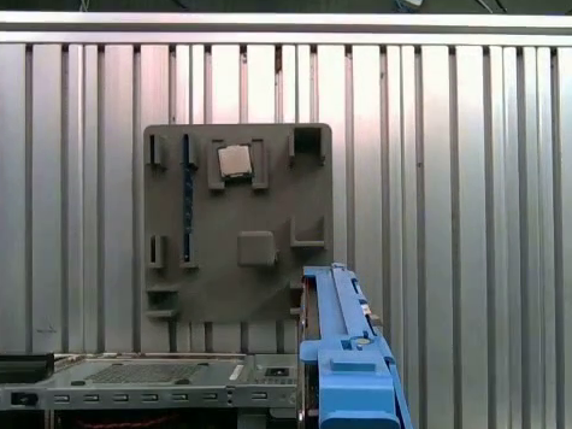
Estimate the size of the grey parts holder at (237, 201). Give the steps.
True size ≈ 21.9 cm
Opposite edges: (237, 124), (237, 322)
Apparent size = 322 - 124 = 198 px
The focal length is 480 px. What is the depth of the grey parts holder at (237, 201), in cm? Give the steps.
Distance from the camera = focal length · true size / apparent size = 480 · 21.9 / 198 = 53.1 cm
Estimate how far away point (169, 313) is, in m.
0.492
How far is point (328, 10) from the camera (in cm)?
139.9
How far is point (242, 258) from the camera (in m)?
0.389
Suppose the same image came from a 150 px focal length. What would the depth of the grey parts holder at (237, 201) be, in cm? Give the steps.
Distance from the camera = focal length · true size / apparent size = 150 · 21.9 / 198 = 16.6 cm
